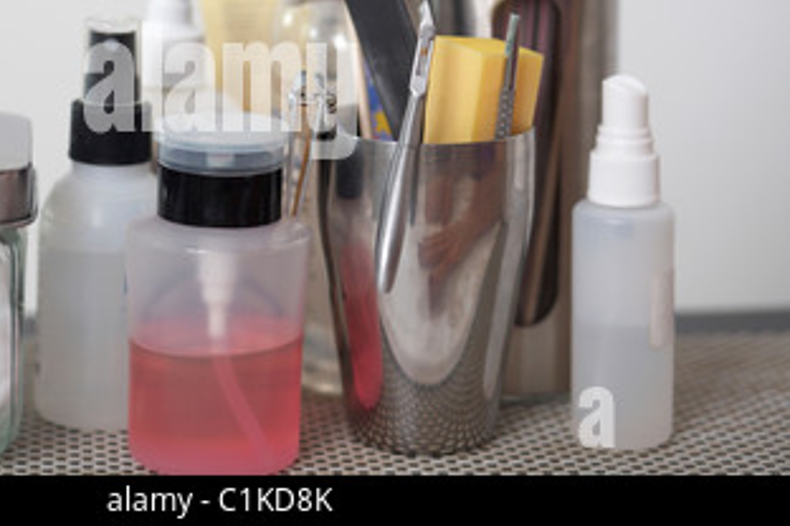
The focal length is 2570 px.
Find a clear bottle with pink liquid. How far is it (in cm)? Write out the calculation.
Location: (216, 304)
Edge pixels: (211, 474), (221, 117)
Span in the image = √((221 - 211)² + (474 - 117)²) = 357 px
Actual span ≈ 12.6 cm
Depth = focal length × actual span / span in the image = 2570 × 12.6 / 357 = 90.7 cm
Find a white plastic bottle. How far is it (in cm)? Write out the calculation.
Location: (94, 238)
Edge pixels: (74, 426), (120, 21)
Span in the image = √((120 - 74)² + (426 - 21)²) = 408 px
Actual span ≈ 15.1 cm
Depth = focal length × actual span / span in the image = 2570 × 15.1 / 408 = 95.1 cm
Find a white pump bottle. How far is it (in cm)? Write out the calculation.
Location: (624, 284)
Edge pixels: (621, 448), (624, 77)
Span in the image = √((624 - 621)² + (448 - 77)²) = 371 px
Actual span ≈ 13.6 cm
Depth = focal length × actual span / span in the image = 2570 × 13.6 / 371 = 94.2 cm
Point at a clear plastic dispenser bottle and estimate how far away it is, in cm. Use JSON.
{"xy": [340, 77], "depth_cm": 97.9}
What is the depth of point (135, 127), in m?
0.940
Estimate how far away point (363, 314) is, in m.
0.926
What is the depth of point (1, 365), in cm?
90.3
